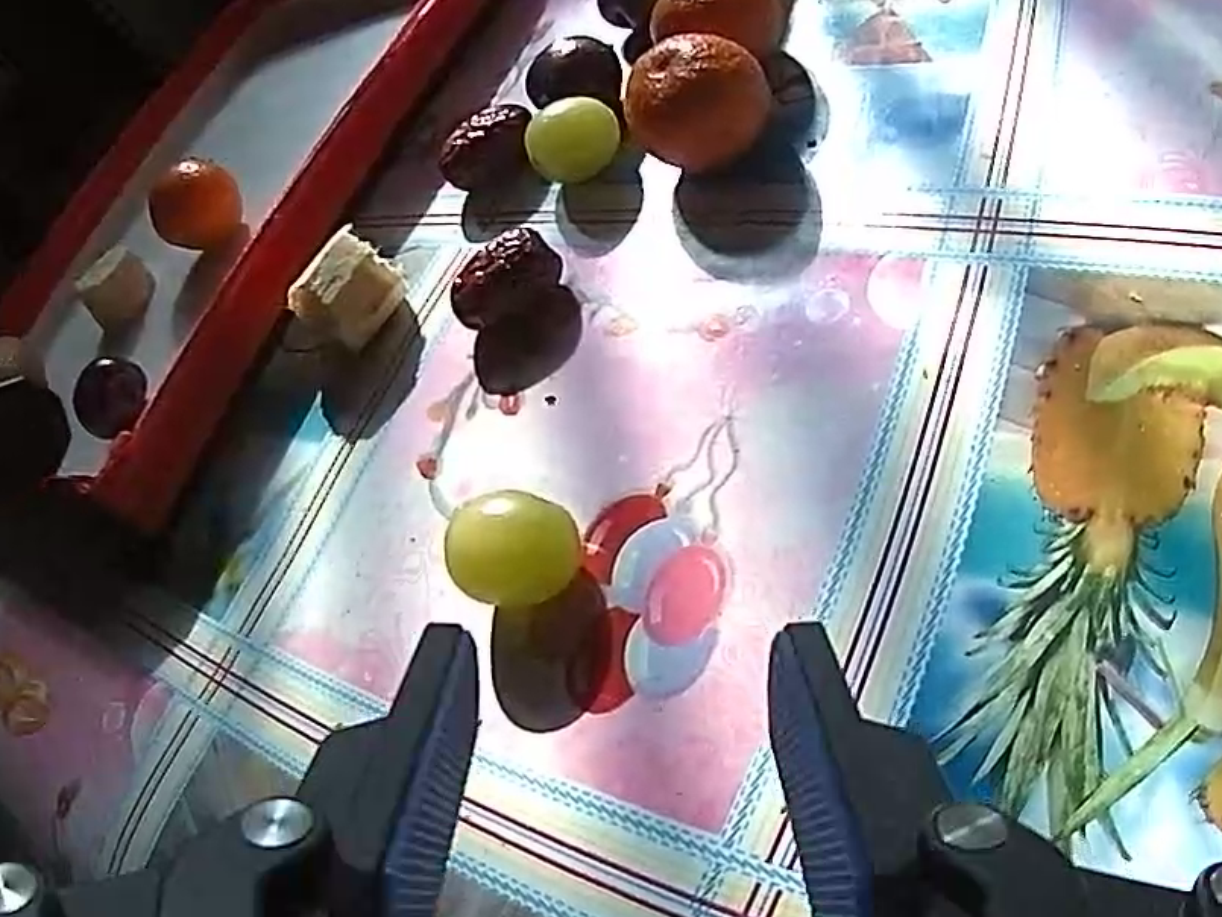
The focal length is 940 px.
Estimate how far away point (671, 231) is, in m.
0.231
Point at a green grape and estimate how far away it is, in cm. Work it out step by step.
Pixel: (506, 551)
Edge pixels: (445, 548), (580, 548)
Span in pixels = 580 - 445 = 135 px
Physical span: about 2.6 cm
Distance from the camera = focal length * physical span / span in pixels = 940 * 2.6 / 135 = 18.1 cm
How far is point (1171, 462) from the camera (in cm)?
14.2
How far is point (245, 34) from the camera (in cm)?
46.2
